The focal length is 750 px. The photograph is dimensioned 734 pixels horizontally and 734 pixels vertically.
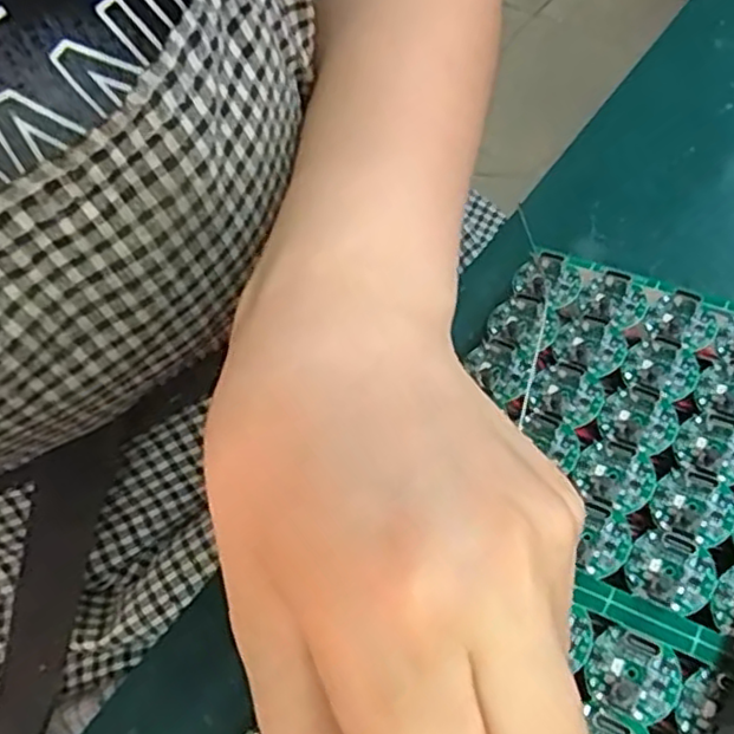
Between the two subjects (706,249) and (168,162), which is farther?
(706,249)

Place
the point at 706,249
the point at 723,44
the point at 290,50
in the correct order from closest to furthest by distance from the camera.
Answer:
1. the point at 290,50
2. the point at 706,249
3. the point at 723,44

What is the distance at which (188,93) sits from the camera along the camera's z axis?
180mm

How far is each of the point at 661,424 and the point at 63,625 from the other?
248mm

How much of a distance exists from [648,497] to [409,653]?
0.337 ft

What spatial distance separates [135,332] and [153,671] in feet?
0.296

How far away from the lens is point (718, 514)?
18.1cm

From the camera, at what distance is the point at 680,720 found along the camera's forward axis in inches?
6.26

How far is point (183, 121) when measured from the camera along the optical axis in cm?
18.1

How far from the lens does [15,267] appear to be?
17.8 centimetres

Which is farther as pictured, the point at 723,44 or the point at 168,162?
the point at 723,44

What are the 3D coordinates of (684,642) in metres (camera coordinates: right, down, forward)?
(0.076, 0.066, 0.168)

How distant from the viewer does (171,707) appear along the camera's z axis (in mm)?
206

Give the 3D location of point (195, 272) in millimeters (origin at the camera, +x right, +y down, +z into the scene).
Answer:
(-43, -25, 209)

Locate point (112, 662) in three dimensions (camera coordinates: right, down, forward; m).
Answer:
(-0.101, 0.123, 0.336)

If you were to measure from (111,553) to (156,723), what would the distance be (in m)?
0.135

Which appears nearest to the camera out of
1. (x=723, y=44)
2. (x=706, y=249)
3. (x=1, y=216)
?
(x=1, y=216)

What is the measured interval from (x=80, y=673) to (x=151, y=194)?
9.29 inches

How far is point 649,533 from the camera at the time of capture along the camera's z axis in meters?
0.183

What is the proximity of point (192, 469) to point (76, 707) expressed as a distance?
0.345 ft

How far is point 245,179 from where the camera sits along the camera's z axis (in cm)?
20.7

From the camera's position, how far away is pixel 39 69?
0.554 ft

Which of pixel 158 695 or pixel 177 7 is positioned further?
pixel 158 695
